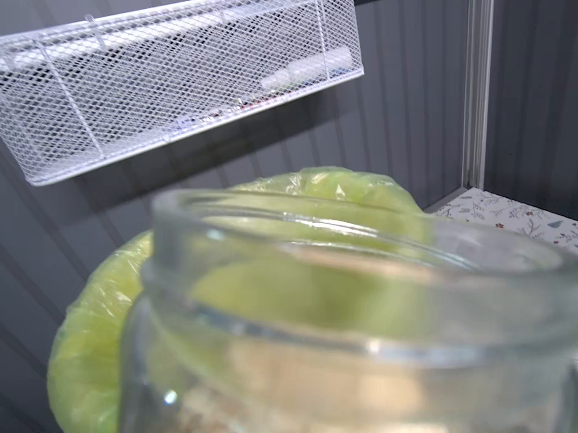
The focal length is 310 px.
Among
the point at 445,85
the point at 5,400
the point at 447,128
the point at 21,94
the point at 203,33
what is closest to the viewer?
the point at 21,94

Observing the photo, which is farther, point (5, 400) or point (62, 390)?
point (5, 400)

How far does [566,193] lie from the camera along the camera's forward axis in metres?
0.589

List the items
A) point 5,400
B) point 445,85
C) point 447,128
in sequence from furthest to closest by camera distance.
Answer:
point 447,128 > point 445,85 > point 5,400

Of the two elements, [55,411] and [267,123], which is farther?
[267,123]

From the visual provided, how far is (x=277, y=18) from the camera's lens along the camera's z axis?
436 millimetres

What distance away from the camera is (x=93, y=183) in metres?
0.449

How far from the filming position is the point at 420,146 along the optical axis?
680 mm

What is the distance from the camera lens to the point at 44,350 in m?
0.488

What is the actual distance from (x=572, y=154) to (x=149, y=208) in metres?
0.770

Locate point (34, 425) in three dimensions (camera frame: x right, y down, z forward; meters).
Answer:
(-0.384, 0.300, 0.516)

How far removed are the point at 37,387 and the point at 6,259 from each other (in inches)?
7.78

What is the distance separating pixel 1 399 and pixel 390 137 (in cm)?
74.9

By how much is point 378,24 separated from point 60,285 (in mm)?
627

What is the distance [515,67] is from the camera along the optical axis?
595 millimetres

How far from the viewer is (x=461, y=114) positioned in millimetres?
708

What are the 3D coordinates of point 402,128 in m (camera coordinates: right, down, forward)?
(0.243, -0.174, 0.641)

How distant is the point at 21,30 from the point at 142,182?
0.189 metres

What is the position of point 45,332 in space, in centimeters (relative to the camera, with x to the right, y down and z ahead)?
(-34.0, 15.5, 48.2)

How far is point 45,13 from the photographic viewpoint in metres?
0.378

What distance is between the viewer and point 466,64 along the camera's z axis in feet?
2.163

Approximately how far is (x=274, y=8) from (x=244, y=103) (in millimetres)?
157
